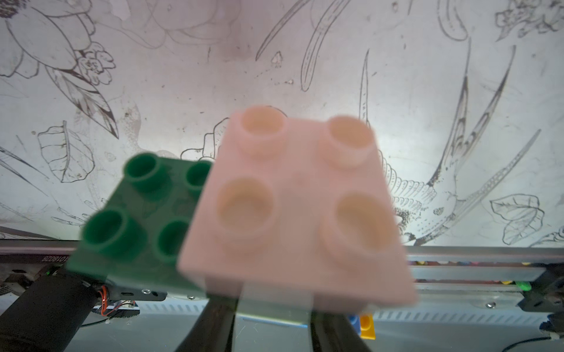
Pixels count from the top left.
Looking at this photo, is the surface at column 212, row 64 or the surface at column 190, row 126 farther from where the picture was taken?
The surface at column 190, row 126
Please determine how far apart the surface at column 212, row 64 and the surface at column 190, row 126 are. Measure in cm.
About 4.3 centimetres
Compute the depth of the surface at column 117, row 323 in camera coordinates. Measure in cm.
About 30.0 centimetres
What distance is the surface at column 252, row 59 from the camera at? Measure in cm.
About 11.6 centimetres
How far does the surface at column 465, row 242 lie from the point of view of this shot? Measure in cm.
About 18.7 centimetres
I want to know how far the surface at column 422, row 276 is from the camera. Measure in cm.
About 21.5 centimetres
